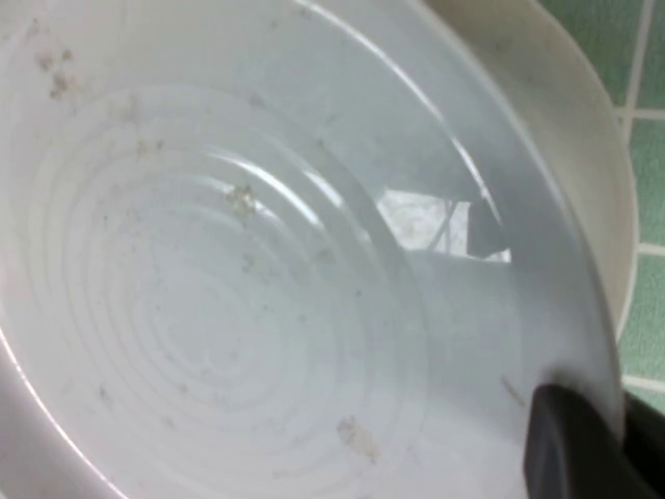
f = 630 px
The camera sees the spot at <576, 390> at a depth of 10.8 centimetres.
The estimated depth of the spot at <660, 323> from the camera is 20.0 centimetres.
The distance from the camera to the spot at <569, 417> comes out to 9.9 centimetres.
A straight line from the spot at <603, 425> to the spot at <660, 323> would be 12.2 centimetres long.
From the lens, the spot at <648, 445> is about 9.2 centimetres away.
The distance from the camera to the spot at <615, 445> comes out to 9.1 centimetres.
Between the spot at <662, 377> and the spot at <603, 425>, the lens is nearest to the spot at <603, 425>.
